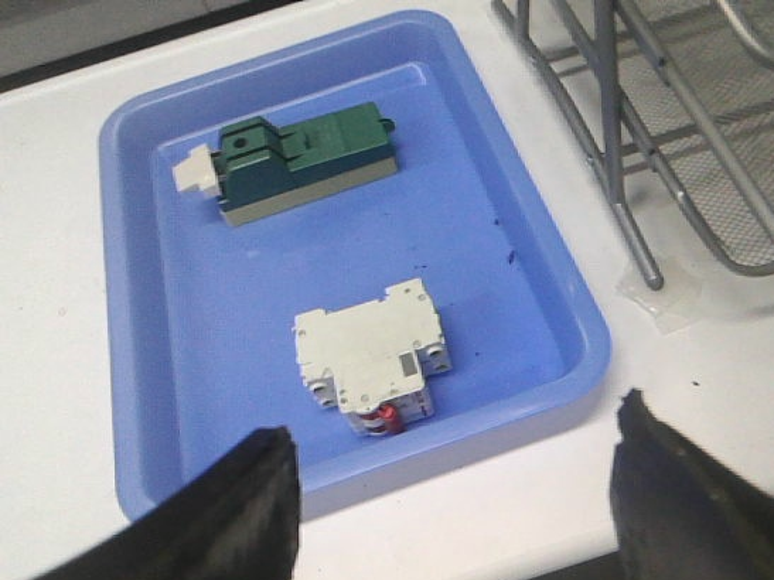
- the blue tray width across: 0.260 meters.
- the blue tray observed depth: 0.440 meters.
